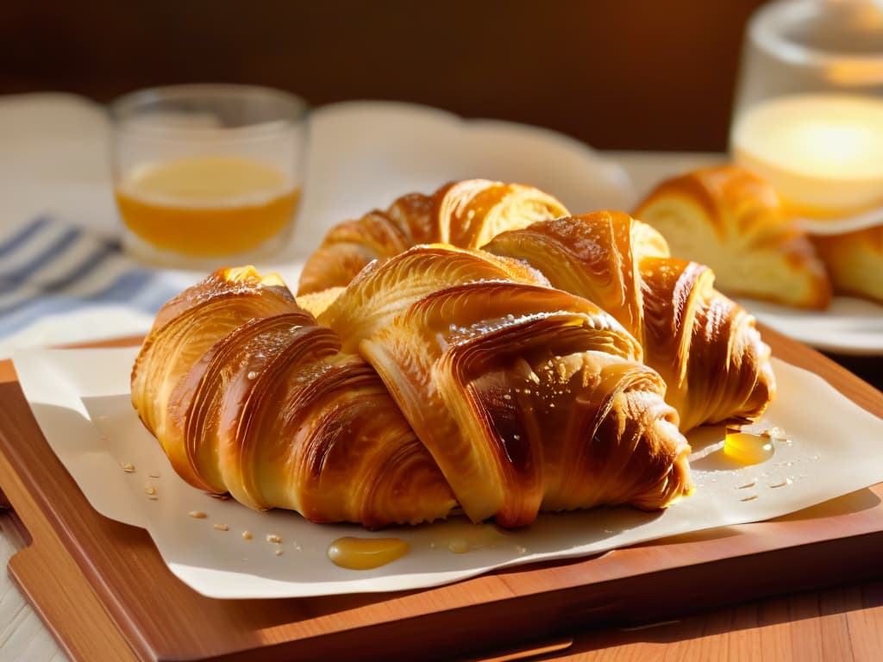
What is the maximum extent of the croissant at column 410, row 396? Use a full sentence. -> The estimate for the length of the croissant at column 410, row 396 is 14.3 centimeters.
Is the glass cup at column 207, row 173 small enough across to fit a 20 centimeters opening? Answer yes or no. -> yes
Actual length of the glass tumbler rim at column 206, row 96, please. Use a full sentence. -> Based on the photo, the length of the glass tumbler rim at column 206, row 96 is estimated at 8.6 centimeters.
